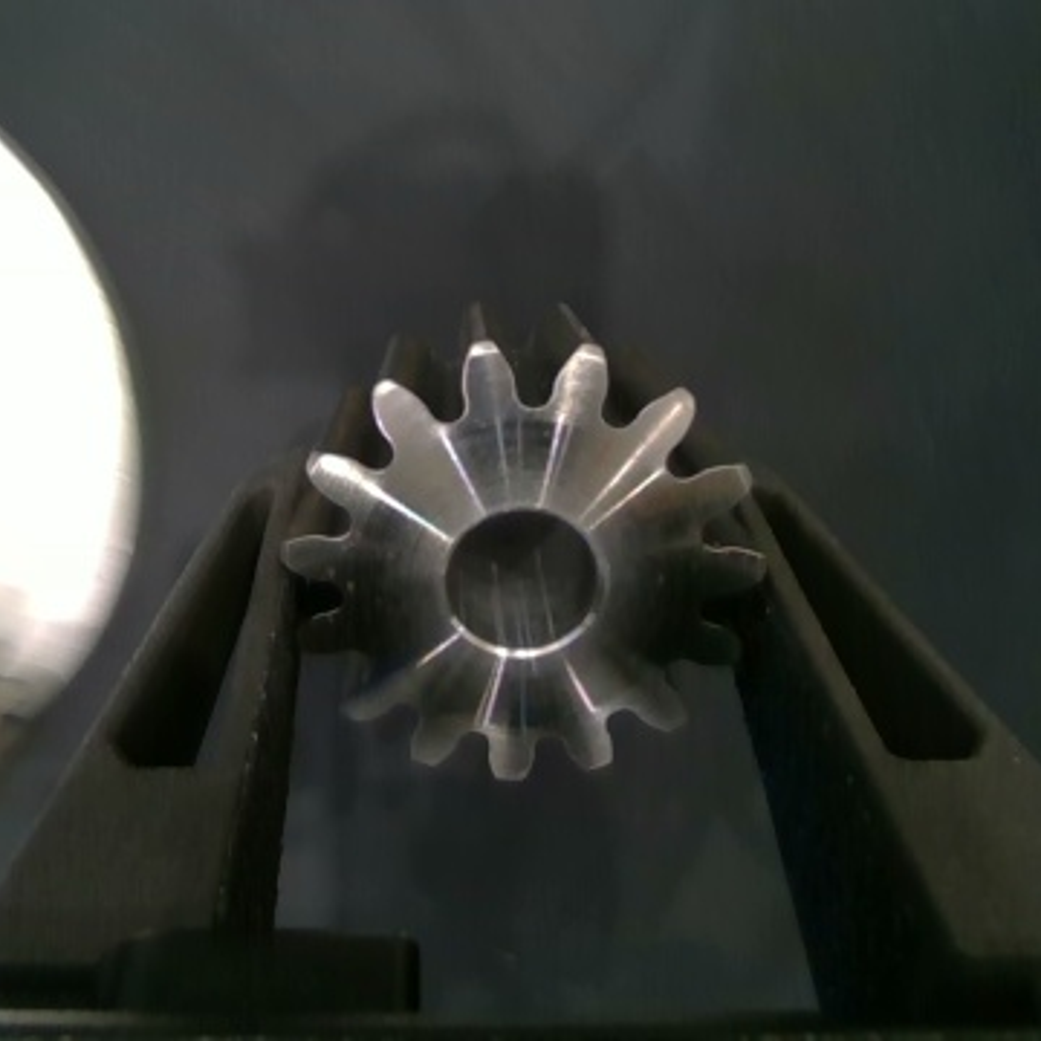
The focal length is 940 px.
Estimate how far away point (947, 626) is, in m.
0.171
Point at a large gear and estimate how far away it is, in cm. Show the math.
Position in the image: (524, 565)
Endpoints: (321, 646), (744, 465)
Span in pixels = √((744 - 321)² + (646 - 465)²) = 460 px
Physical span ≈ 4.7 cm
Depth = focal length · physical span / span in pixels = 940 · 4.7 / 460 = 9.6 cm
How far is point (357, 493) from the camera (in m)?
0.095
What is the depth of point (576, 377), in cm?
9.4
